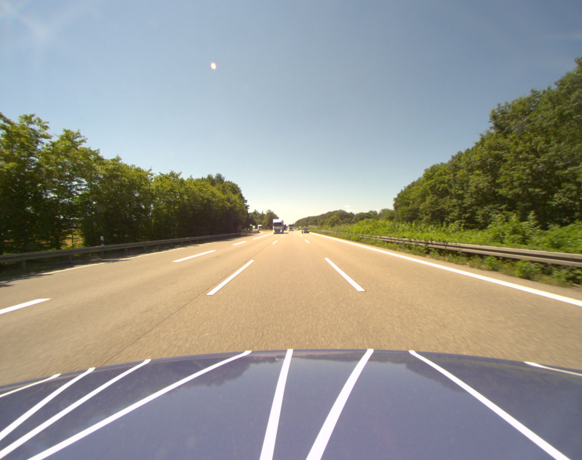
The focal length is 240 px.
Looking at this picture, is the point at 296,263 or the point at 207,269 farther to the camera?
the point at 296,263

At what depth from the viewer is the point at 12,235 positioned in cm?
1135

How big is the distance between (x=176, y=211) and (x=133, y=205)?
6.78 m

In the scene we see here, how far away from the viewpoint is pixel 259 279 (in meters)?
7.64

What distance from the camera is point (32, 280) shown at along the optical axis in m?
8.51

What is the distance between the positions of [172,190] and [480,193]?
45018mm

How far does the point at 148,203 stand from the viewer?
2120 centimetres

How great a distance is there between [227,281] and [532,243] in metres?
9.89

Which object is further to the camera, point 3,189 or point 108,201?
point 108,201

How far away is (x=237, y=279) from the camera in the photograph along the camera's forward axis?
7867mm

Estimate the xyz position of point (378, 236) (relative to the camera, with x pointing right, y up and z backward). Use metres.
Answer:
(6.83, -0.54, -18.64)

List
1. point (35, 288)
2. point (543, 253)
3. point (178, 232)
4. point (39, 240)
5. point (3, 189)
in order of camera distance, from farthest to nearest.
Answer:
point (178, 232), point (39, 240), point (3, 189), point (35, 288), point (543, 253)

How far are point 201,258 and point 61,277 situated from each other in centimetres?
599

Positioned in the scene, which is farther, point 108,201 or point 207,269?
point 108,201

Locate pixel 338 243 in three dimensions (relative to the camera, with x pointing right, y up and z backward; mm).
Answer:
(4518, -1261, -22436)

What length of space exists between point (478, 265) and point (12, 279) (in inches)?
672

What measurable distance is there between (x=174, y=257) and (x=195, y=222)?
69.3 feet

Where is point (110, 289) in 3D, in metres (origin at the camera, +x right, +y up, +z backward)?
(-5.30, -1.75, -6.91)

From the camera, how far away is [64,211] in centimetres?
1330

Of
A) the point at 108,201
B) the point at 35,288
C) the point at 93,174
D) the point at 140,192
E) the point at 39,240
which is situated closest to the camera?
the point at 35,288

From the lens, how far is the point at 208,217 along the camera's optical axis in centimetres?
3765

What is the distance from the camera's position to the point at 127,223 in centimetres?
1978

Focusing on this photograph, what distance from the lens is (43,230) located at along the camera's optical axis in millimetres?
14006
